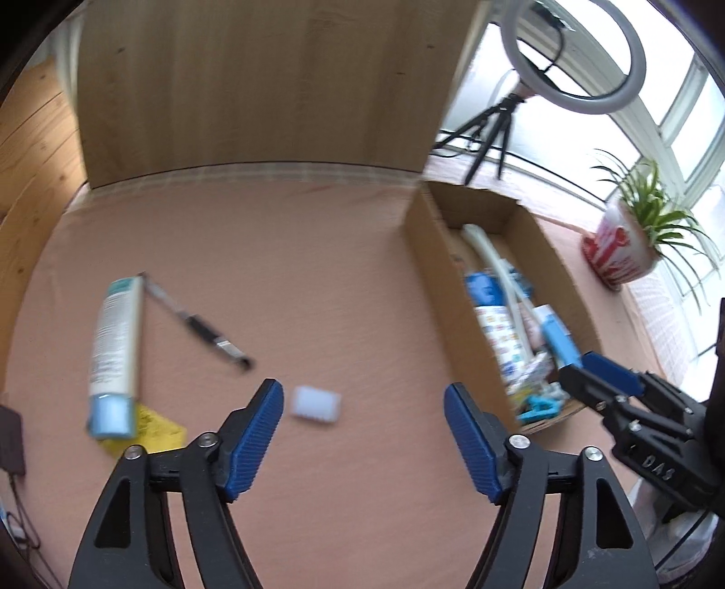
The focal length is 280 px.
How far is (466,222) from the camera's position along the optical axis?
1.077ft

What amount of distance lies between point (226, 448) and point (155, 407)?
6.16 inches

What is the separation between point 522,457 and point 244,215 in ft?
1.008

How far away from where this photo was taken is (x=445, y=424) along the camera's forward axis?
21.0cm

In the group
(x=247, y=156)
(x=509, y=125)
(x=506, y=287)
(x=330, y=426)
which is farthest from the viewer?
(x=509, y=125)

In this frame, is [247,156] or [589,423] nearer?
[589,423]

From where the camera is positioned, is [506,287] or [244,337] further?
[506,287]

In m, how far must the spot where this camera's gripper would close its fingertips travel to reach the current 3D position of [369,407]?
0.085

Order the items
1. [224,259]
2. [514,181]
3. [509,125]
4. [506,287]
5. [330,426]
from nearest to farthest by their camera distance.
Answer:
[330,426]
[224,259]
[506,287]
[509,125]
[514,181]

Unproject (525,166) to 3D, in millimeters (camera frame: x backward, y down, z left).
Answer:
(-558, -366, -411)

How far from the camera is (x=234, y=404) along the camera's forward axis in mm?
180

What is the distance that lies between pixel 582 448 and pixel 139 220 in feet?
1.913

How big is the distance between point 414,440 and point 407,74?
0.421 meters

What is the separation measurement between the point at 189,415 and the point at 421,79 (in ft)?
1.494

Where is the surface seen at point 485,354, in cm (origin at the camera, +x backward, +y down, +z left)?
(-18.3, 3.2, -8.6)

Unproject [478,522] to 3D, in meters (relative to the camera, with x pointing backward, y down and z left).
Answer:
(-0.169, 0.179, -0.096)

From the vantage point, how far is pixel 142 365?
6.71 inches

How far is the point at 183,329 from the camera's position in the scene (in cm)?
19.6

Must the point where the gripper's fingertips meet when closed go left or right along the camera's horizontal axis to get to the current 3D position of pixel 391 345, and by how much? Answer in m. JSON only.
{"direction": "right", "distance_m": 0.023}

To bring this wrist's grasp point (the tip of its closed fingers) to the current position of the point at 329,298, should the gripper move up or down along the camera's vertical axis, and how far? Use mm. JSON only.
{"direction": "up", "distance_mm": 44}

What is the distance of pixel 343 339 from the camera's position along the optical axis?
0.748 ft

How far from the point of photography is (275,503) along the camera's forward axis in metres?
0.152

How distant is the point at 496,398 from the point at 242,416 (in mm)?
164

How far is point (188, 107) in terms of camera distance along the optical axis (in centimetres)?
23.0

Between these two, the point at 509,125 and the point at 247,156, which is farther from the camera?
the point at 509,125

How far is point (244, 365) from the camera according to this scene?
0.197 metres

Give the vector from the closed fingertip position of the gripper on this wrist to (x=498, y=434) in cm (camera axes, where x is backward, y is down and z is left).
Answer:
(5.7, 0.4, -4.2)
